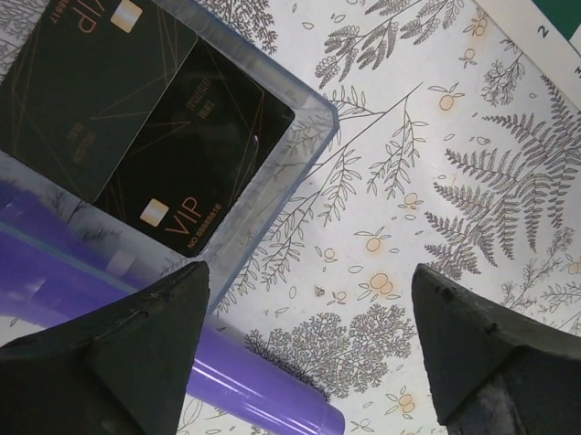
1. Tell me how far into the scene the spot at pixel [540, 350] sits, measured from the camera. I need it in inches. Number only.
2.5
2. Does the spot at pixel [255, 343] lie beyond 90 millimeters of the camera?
Yes.
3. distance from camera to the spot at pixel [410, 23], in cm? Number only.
19.5
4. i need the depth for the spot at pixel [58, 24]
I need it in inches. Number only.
6.3
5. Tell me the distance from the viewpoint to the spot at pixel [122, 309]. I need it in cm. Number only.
9.8
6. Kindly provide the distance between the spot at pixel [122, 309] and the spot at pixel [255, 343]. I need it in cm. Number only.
13.9
